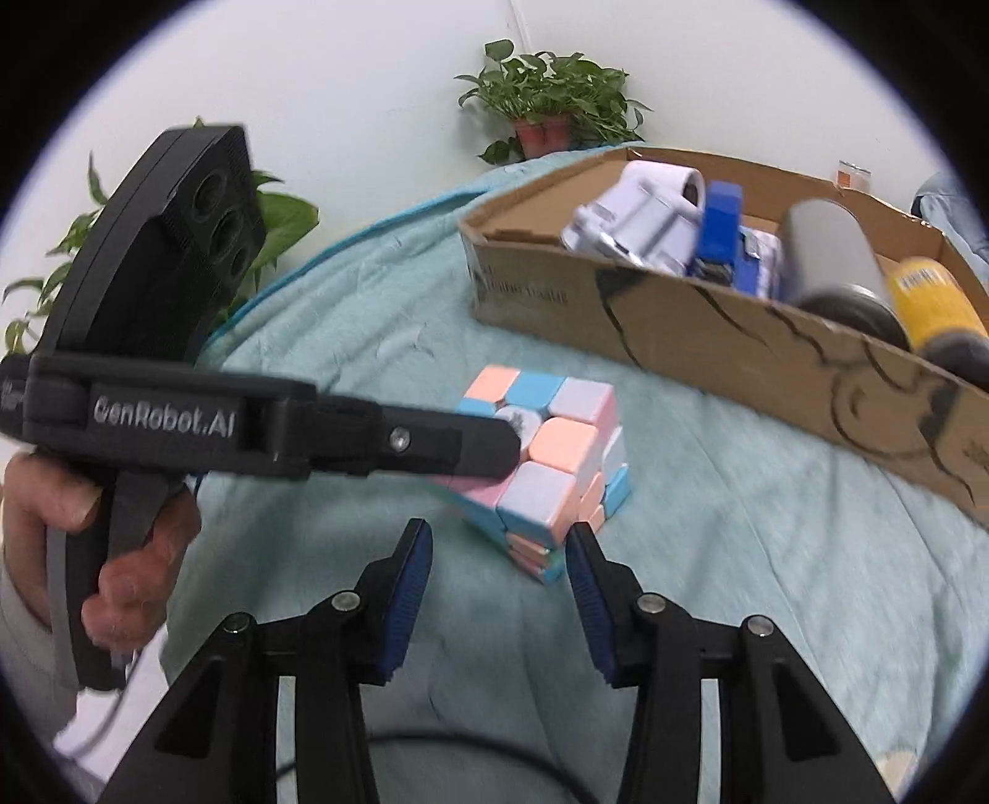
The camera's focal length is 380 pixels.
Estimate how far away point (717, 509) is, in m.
0.15
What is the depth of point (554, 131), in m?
0.73
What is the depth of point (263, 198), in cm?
25.9
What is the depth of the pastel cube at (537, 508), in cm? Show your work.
Physical span ≈ 2.4 cm
Edges: (526, 538), (553, 468)
Span in pixels = sqrt((553 - 526)^2 + (538 - 468)^2) = 75 px
Distance from the camera = focal length * physical span / span in pixels = 380 * 2.4 / 75 = 12.2 cm
